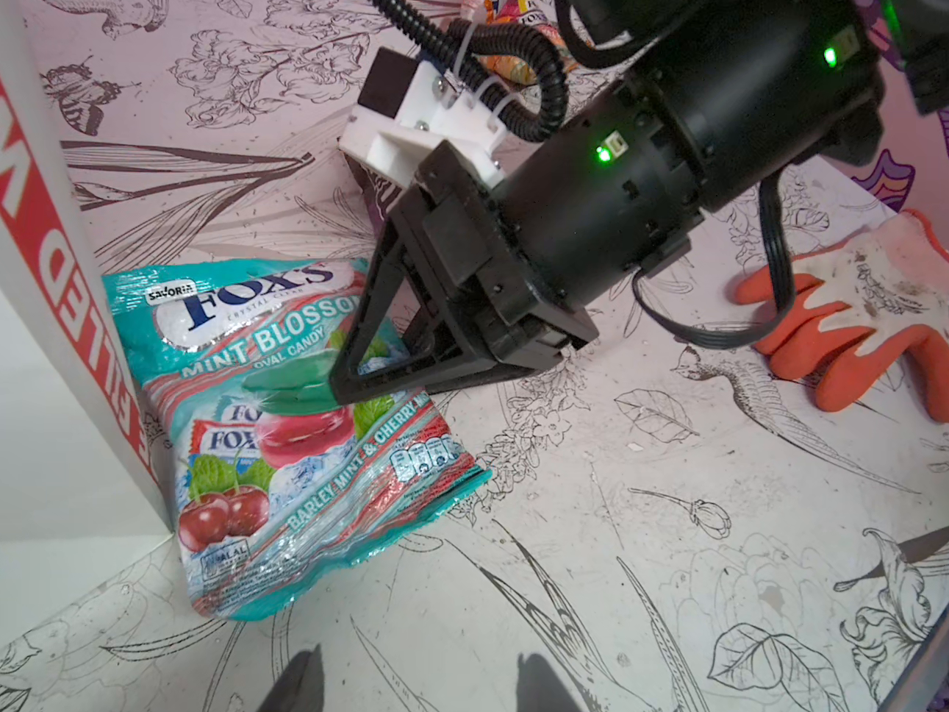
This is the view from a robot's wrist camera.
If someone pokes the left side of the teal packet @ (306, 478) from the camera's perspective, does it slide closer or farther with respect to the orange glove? closer
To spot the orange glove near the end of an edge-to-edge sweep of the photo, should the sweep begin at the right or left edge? left
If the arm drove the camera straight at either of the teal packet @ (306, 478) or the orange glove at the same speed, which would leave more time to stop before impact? the orange glove
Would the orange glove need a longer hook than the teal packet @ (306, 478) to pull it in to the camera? yes
